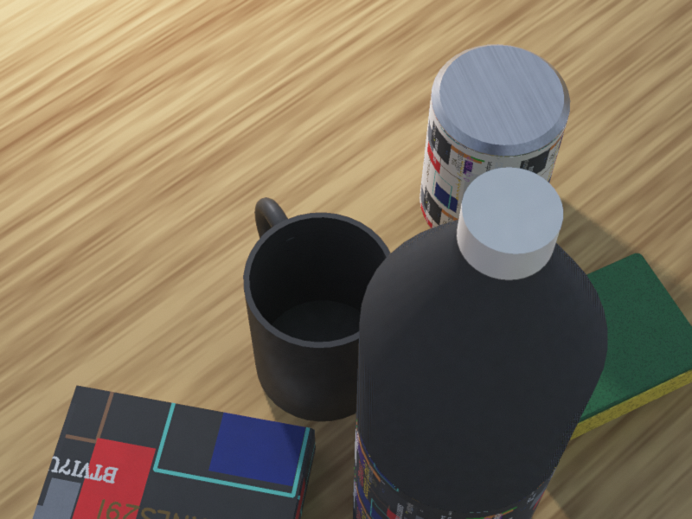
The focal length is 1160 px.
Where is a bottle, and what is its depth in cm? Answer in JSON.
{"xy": [475, 360], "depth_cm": 37.1}
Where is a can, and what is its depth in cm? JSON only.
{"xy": [490, 123], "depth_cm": 60.4}
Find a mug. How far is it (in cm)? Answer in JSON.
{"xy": [310, 304], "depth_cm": 67.1}
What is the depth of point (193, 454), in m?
0.60
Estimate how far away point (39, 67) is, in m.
0.76
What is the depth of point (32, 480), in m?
0.62
